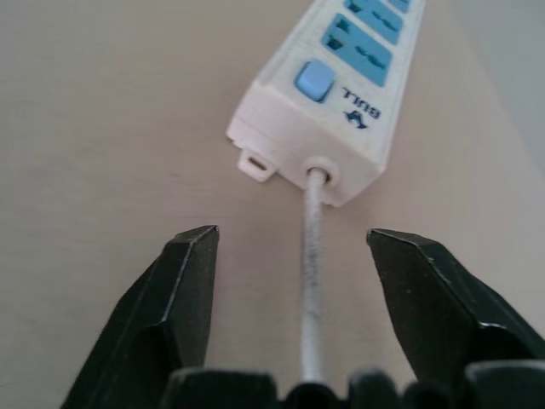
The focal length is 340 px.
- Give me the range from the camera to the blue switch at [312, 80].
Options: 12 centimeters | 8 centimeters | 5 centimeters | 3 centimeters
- 12 centimeters
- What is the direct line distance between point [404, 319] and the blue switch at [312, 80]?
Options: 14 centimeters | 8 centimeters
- 8 centimeters
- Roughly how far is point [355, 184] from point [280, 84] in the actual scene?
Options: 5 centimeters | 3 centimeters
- 5 centimeters
